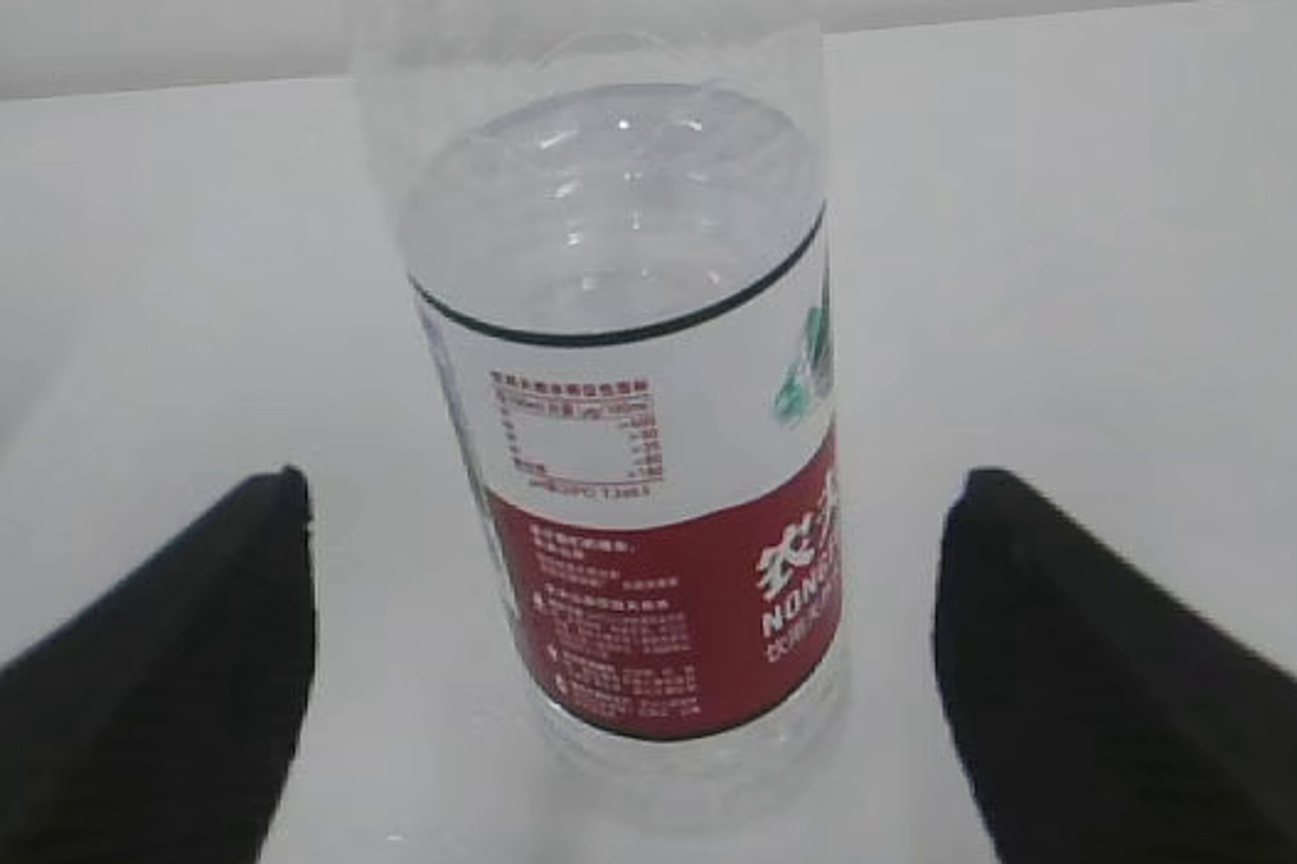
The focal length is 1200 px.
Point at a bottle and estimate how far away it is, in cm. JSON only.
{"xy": [680, 158], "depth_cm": 15.1}
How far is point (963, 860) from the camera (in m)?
0.219
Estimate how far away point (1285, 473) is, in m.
0.278
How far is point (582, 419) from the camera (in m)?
0.163
